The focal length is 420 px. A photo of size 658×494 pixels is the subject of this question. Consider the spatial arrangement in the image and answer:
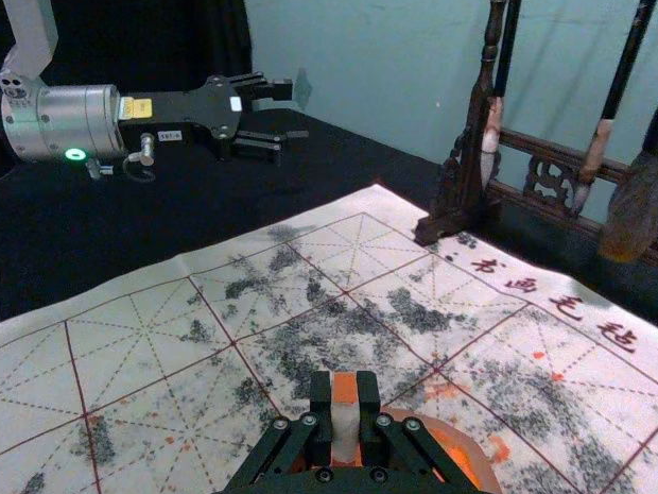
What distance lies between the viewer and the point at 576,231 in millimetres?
305

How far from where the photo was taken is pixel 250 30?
2.832 feet

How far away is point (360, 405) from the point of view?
5.66 inches

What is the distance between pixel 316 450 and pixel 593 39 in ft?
1.356

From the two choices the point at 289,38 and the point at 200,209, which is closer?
the point at 200,209

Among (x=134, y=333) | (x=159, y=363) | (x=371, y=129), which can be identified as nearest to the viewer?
(x=159, y=363)

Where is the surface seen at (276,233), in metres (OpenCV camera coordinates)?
(-0.053, -0.014, 0.423)

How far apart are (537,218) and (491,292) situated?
13.5cm

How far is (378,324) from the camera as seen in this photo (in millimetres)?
306

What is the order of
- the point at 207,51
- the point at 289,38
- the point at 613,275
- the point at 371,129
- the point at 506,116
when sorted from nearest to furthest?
the point at 613,275, the point at 506,116, the point at 371,129, the point at 289,38, the point at 207,51

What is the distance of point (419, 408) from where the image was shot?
0.245m

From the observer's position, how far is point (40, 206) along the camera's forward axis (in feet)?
1.596

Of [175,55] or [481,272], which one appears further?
[175,55]

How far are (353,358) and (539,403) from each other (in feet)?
0.371

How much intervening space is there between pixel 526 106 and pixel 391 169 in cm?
17.5

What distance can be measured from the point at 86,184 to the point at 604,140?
561mm

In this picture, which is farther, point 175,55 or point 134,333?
point 175,55

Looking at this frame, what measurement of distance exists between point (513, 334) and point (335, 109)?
528mm

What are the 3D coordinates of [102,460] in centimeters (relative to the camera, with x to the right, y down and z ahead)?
(-12.4, 11.7, 22.4)

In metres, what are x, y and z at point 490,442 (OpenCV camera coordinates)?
(0.087, 0.105, 0.223)

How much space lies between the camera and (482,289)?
1.094 ft

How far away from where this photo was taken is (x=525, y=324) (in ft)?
0.959

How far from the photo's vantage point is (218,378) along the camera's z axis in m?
0.270
